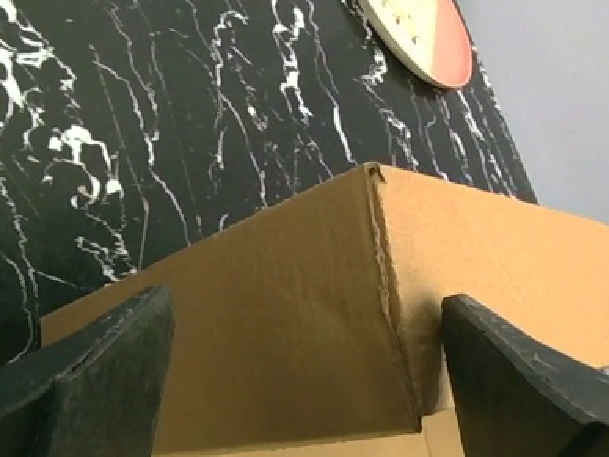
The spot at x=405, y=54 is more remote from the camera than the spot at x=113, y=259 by 0.288m.
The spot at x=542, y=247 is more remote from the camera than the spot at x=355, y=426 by 0.070m.
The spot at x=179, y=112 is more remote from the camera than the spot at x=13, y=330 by 0.113m.
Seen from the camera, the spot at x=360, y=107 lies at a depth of 0.515m.
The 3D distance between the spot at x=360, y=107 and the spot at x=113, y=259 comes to 0.283m.
